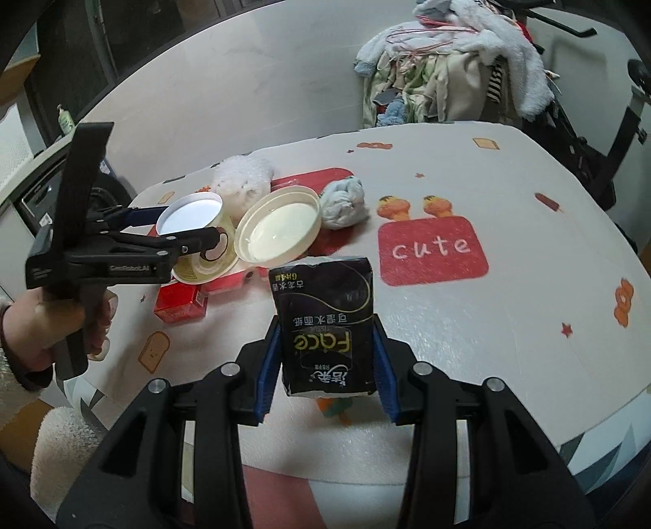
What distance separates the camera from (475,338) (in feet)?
0.468

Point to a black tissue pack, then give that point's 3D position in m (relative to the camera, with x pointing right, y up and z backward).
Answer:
(325, 325), at (0.000, -0.029, -0.108)

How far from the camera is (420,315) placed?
0.550 feet

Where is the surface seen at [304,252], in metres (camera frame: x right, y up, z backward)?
(-0.018, 0.007, -0.212)

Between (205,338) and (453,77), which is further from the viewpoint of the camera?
(453,77)

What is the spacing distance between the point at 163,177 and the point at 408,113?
1.196m

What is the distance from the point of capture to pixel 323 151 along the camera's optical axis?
0.399 metres

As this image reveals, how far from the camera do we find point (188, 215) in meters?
0.201

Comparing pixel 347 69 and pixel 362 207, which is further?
pixel 347 69

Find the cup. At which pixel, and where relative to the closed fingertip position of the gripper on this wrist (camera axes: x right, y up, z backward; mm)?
[226, 253], offset (-90, 43, -83)

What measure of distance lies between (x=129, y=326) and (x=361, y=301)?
0.296m

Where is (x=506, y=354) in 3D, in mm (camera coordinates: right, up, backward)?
(121, -63, -127)

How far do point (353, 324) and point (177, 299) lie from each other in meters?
0.189

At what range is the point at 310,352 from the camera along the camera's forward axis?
0.108m

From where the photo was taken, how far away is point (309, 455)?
0.121m

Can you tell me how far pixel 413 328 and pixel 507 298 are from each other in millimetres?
80

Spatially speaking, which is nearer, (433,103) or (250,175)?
(250,175)

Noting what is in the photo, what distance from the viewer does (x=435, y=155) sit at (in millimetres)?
313

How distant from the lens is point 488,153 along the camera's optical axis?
0.293 meters
